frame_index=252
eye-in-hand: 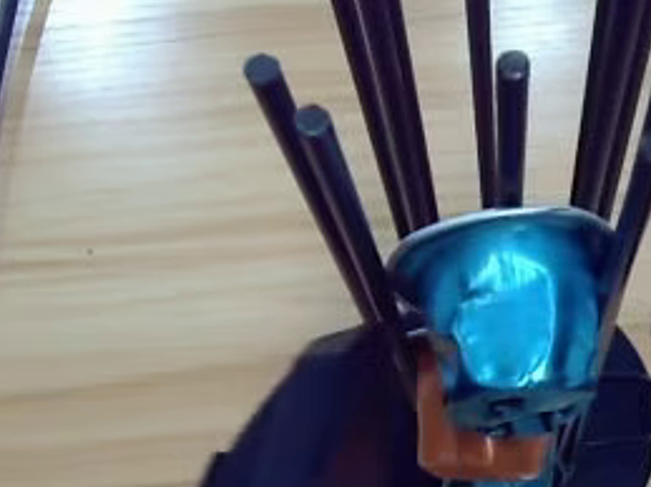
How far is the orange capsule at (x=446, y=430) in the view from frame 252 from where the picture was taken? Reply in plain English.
I'd say 116 mm.
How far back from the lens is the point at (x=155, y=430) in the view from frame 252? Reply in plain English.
Its depth is about 283 mm.
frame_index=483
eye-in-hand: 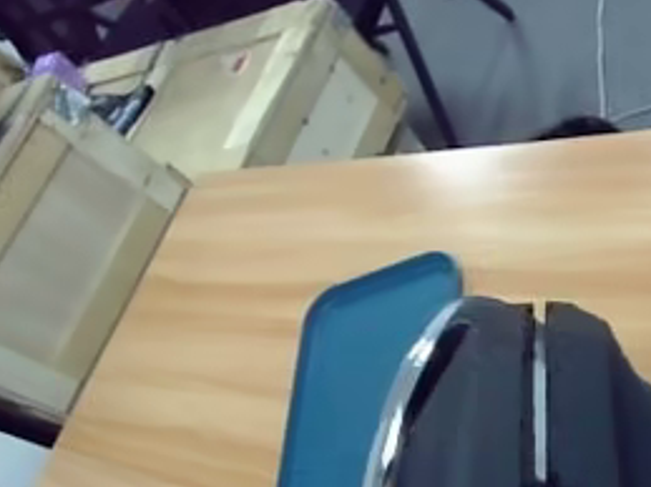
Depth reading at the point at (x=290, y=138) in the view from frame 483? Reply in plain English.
About 1461 mm.
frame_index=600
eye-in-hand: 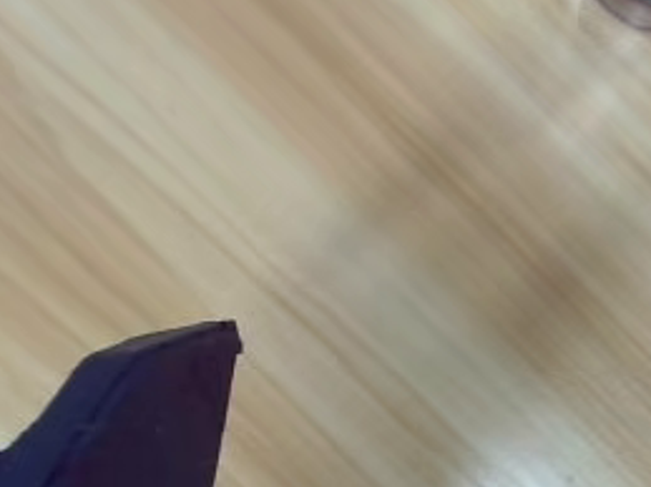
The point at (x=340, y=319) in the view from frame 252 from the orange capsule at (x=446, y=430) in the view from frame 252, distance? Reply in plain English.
Around 174 mm, point to point.
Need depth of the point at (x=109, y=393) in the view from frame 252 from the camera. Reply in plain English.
About 294 mm from the camera.
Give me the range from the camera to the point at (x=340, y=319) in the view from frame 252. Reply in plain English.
That's 290 mm.
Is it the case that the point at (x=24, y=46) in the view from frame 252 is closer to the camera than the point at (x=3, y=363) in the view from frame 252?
No
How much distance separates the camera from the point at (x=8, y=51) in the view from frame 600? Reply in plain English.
About 360 mm from the camera.
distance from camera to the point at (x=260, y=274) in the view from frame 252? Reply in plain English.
305 mm, roughly.
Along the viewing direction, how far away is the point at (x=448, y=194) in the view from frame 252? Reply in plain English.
Estimated at 305 mm.
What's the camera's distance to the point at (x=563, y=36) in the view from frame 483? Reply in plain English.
Depth: 1967 mm.
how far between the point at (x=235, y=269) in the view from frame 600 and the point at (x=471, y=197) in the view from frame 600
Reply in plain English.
~102 mm
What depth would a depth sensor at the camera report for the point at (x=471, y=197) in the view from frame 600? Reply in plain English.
320 mm from the camera.
